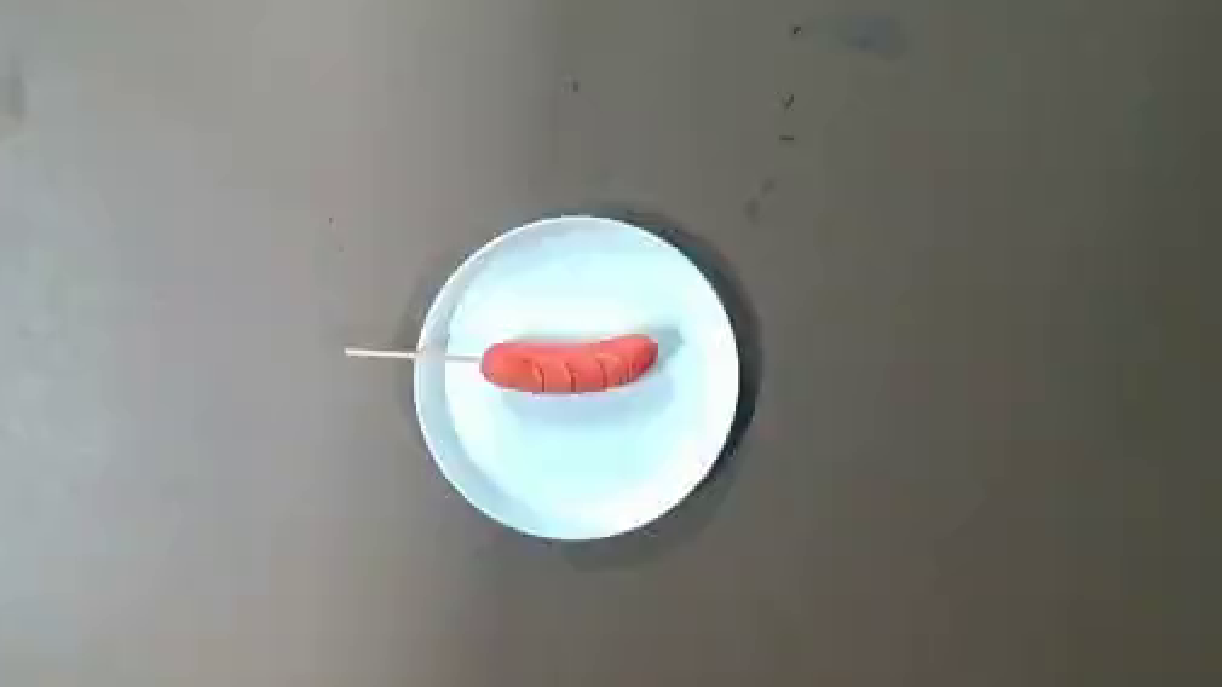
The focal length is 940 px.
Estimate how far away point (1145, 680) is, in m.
0.578
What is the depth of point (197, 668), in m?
0.600
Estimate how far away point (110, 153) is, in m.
0.530
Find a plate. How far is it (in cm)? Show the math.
Location: (574, 470)
Edges: (447, 480), (705, 277)
Size in the image = √((705 - 447)² + (480 - 277)²) = 328 px
Physical size ≈ 18.6 cm
Distance = focal length × physical size / size in the image = 940 × 18.6 / 328 = 53.3 cm
